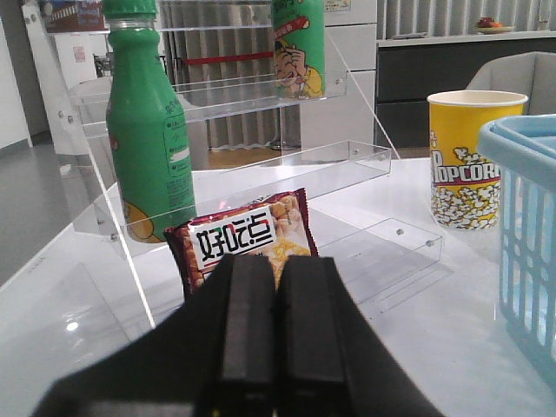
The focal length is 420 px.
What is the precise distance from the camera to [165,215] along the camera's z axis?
0.372 m

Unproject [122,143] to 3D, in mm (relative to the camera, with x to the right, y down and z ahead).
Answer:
(-130, -38, 356)

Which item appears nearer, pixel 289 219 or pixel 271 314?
pixel 271 314

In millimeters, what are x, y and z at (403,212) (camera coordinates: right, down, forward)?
(194, 36, 663)

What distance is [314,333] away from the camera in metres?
0.079

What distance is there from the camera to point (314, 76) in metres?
0.530

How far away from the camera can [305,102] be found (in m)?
0.538

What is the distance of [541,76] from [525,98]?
3.895 ft

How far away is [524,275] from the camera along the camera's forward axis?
0.347 meters

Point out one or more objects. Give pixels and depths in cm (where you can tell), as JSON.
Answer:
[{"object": "popcorn cup", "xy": [473, 156]}, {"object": "green bottle", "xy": [148, 140], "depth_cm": 35.3}, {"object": "maroon cracker packet", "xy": [244, 244], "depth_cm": 37.2}]

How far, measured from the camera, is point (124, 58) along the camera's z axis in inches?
13.50

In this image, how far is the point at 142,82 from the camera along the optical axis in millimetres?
347

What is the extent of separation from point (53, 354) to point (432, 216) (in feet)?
1.669

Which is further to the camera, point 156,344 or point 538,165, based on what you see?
point 538,165

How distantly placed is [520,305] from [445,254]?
17.2cm

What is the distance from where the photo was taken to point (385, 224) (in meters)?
0.626

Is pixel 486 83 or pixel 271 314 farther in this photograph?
pixel 486 83

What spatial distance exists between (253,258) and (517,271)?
12.75 inches
